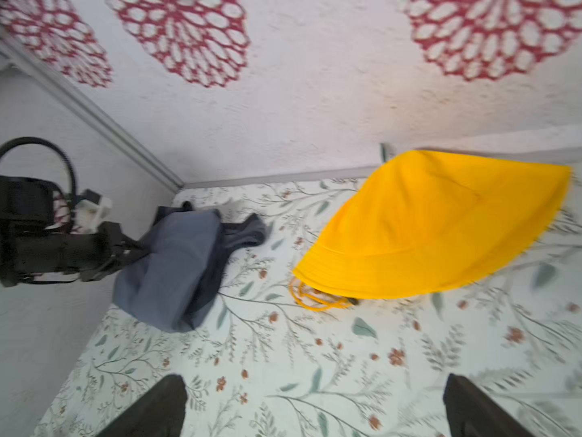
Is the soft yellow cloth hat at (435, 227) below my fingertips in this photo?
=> no
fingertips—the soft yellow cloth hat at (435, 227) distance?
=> 26.8 cm
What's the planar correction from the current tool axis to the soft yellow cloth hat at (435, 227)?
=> right: 13.7 cm and down: 4.3 cm
